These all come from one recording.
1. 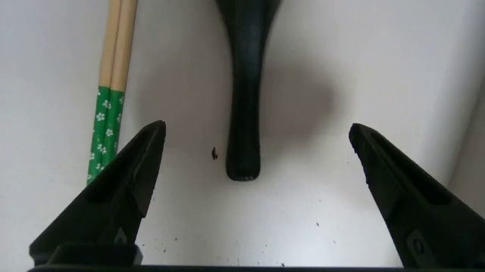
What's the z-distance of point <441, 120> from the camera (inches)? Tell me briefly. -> Somewhere near 6.6 inches.
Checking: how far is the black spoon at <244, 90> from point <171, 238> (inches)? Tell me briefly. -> 4.2 inches or so.
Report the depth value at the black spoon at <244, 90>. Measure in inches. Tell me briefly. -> Its depth is about 5.8 inches.
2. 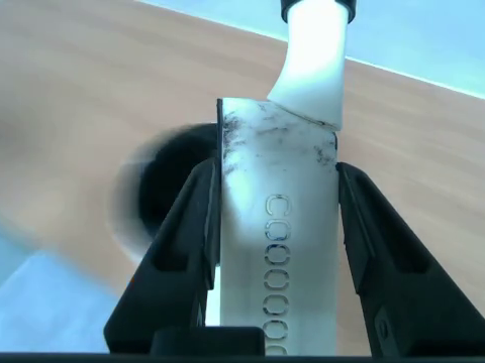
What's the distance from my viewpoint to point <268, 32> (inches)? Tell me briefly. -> Point <268, 32> sits about 29.0 inches away.
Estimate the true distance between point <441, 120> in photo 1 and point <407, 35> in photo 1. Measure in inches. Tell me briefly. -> roughly 2.5 inches
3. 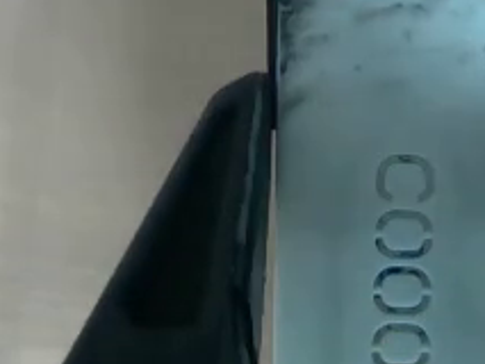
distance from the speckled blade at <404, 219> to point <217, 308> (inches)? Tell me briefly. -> approx 1.8 inches
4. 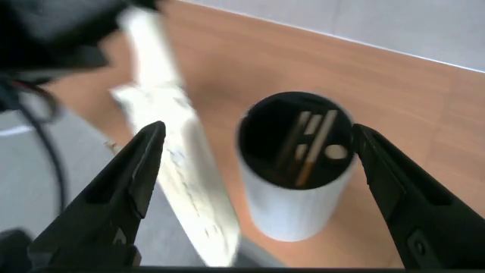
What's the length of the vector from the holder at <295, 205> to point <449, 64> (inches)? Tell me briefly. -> About 22.9 inches.
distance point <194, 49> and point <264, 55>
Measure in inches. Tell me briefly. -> My estimate is 9.3 inches.
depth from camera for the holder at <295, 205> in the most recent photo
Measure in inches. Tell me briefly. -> The holder at <295, 205> in the most recent photo sits about 10.6 inches away.
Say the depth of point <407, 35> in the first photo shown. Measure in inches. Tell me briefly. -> It's about 6.3 inches away.
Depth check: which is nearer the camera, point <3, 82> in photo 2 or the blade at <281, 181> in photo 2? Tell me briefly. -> The blade at <281, 181> in photo 2 is in front.
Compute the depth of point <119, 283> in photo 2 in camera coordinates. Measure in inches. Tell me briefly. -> Point <119, 283> in photo 2 sits about 17.2 inches away.
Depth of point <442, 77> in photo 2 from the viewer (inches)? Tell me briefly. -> 23.2 inches or so.
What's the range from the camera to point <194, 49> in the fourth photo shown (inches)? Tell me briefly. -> Close to 31.3 inches.
